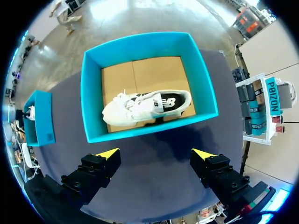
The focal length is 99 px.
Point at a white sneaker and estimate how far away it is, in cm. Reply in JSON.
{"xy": [147, 106], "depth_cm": 26.3}
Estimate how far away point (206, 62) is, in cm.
39.5
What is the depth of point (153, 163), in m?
0.36
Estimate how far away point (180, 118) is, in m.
0.36
